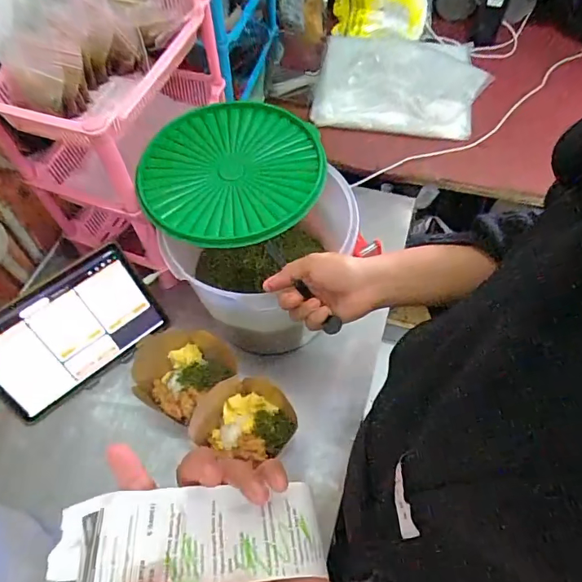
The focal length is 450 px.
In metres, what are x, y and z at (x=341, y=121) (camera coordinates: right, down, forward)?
(0.106, -0.352, 0.946)

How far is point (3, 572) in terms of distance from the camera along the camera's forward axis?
1.772 ft

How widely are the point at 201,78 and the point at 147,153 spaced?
0.222 metres

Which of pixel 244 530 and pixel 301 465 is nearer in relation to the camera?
pixel 244 530

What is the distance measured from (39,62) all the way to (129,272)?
299mm

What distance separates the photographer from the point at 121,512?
25.9 centimetres

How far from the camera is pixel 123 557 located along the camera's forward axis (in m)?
0.247

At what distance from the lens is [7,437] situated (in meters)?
0.667

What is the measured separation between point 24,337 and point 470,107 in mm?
929

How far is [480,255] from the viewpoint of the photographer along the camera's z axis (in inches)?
17.05

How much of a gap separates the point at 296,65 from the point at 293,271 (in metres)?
0.719

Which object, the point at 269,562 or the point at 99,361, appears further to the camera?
the point at 99,361

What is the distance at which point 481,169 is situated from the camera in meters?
0.939

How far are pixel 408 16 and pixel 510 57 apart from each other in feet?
0.856

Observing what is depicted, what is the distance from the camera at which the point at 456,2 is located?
3.594ft

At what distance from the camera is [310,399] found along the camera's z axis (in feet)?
2.209

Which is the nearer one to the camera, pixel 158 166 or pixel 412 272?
pixel 412 272

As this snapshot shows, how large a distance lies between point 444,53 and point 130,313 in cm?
86.5

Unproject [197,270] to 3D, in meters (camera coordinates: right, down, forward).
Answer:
(-0.144, -0.032, 0.700)

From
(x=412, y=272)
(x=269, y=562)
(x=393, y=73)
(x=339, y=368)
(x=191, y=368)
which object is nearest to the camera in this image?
(x=269, y=562)

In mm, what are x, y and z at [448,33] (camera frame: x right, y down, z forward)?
(388, -634, 1115)

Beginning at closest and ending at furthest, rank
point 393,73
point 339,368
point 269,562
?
point 269,562, point 339,368, point 393,73

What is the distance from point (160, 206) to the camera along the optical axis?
586 millimetres
